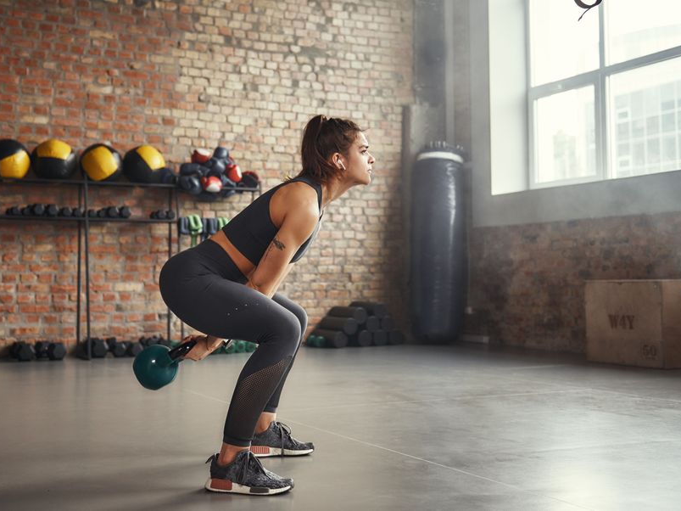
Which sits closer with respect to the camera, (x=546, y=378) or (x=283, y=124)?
(x=546, y=378)

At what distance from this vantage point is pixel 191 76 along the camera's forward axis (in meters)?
8.08

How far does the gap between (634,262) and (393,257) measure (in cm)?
298

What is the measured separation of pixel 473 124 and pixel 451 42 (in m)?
1.11

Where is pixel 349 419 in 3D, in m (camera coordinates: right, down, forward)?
(0.05, 0.82, 3.93)

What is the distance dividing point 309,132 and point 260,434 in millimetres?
1183

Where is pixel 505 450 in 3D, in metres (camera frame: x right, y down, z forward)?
(0.66, 0.78, 3.18)

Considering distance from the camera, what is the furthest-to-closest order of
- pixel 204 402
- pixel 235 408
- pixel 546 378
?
pixel 546 378 > pixel 204 402 > pixel 235 408

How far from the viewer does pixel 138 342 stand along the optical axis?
746cm

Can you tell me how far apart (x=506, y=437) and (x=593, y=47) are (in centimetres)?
542

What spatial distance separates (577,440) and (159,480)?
1750 mm

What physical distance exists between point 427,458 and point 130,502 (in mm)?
1154

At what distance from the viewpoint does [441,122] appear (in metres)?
9.26

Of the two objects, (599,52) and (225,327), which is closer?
(225,327)

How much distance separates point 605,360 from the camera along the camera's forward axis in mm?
6434

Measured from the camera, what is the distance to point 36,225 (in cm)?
731

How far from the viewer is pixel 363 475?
275 centimetres

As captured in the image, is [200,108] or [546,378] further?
[200,108]

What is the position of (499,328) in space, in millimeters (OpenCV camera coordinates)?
(1693, 774, 8453)

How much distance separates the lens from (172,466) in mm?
2942

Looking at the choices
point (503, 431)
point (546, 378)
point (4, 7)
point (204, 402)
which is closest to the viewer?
point (503, 431)

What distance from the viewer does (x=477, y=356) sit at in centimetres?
728

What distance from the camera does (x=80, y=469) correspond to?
286cm
